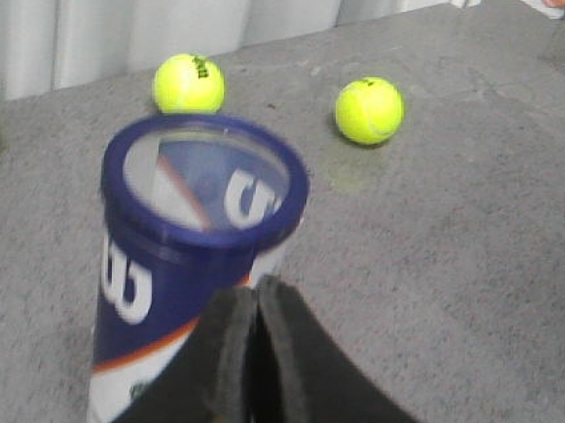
Point (501, 177) is how far from the camera in millimetres? Number only. 669
Point (279, 81) is how far from the camera in millimetres? Number only. 718
Point (205, 358) is how far from the camera in millimetres? Number only. 92
Point (109, 291) is how far from the camera in millimetres? Number only. 246
Point (463, 123) is how far from the camera in millimetres? Number only. 736
